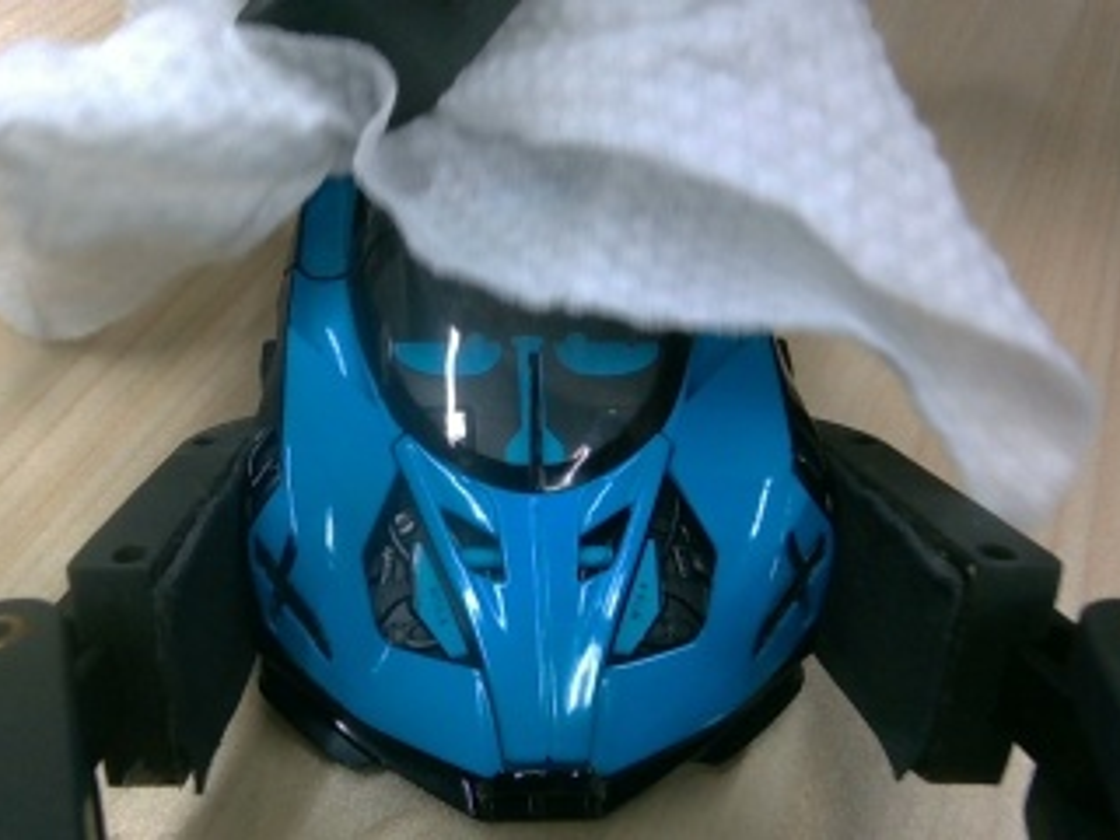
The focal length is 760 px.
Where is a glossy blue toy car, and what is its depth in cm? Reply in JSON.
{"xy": [540, 530], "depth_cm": 8.5}
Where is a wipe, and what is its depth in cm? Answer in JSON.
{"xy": [670, 169], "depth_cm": 7.6}
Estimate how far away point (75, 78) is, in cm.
8.4
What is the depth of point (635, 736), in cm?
7.9
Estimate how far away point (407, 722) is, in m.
0.080
